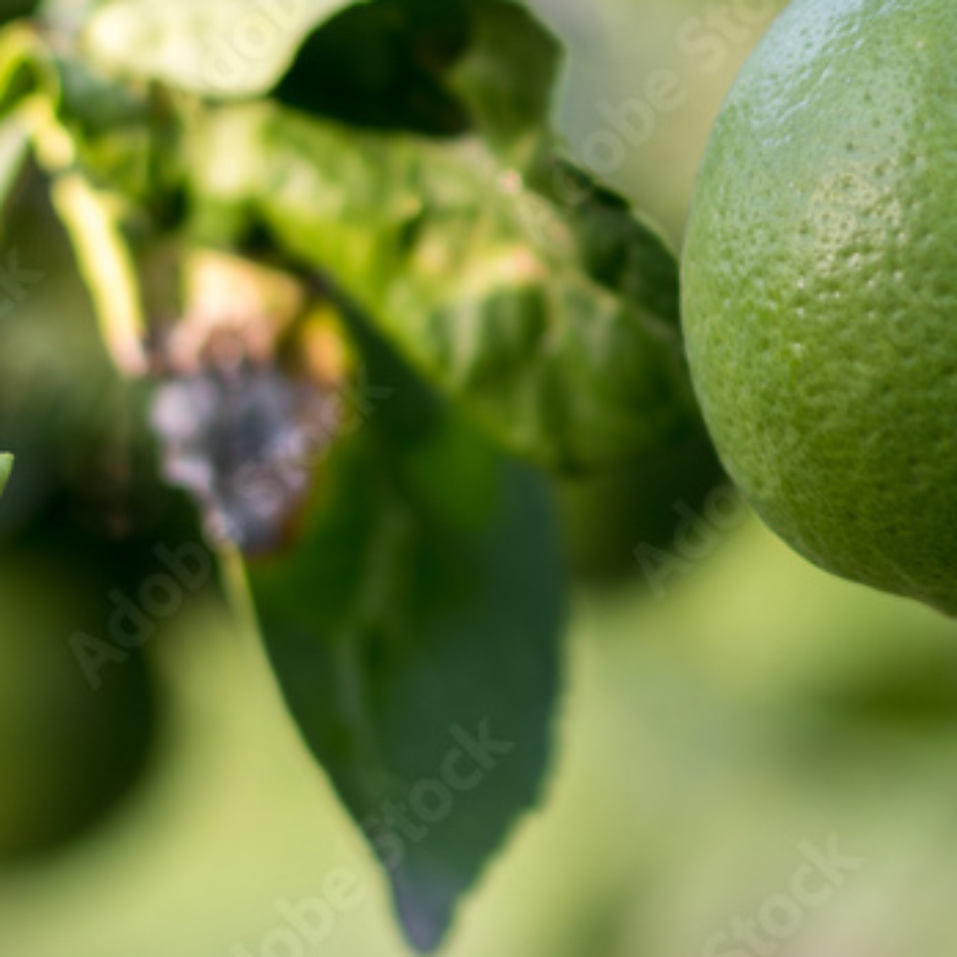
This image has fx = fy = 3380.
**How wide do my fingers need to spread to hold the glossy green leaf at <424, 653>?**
Around 28mm.

